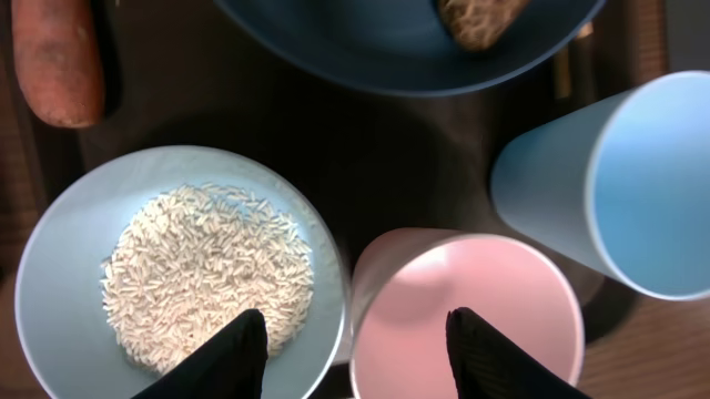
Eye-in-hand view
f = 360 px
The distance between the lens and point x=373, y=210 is 19.0 centimeters.
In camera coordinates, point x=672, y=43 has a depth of 20.4 centimeters.
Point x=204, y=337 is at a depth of 16.7 centimeters.
